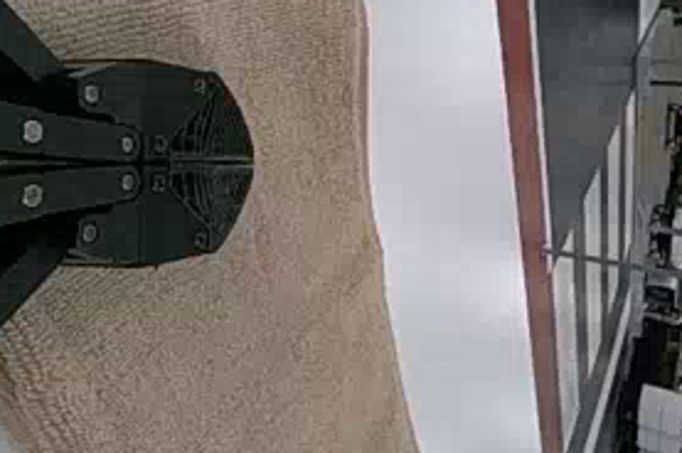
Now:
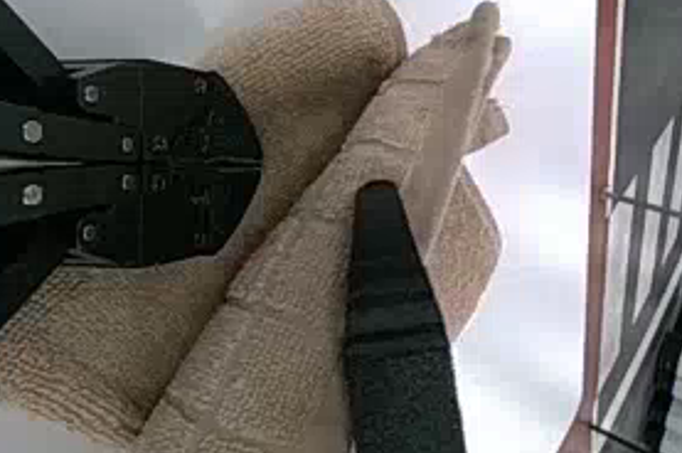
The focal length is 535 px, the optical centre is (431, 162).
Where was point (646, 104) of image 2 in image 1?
[571, 160]
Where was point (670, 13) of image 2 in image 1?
[582, 74]
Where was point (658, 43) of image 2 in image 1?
[574, 102]
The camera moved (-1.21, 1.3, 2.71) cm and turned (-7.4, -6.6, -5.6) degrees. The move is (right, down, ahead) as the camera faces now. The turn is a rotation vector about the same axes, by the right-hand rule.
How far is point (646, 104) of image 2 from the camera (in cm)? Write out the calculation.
Same point in image 1: (571, 160)
Lens distortion: small
With the camera's turn undone = (571, 160) rotated by (7.4, 6.6, 5.6) degrees = (643, 107)
Disparity in x = 643 - 646 = -3 px, too small to triangulate
Depth ≈ 352.6 cm
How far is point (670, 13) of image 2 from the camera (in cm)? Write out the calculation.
Same point in image 1: (582, 74)
Lens distortion: small
With the camera's turn undone = (582, 74) rotated by (7.4, 6.6, 5.6) degrees = (669, 15)
Disparity in y = 15 - 13 = 2 px, too small to triangulate
Depth ≈ 343.8 cm
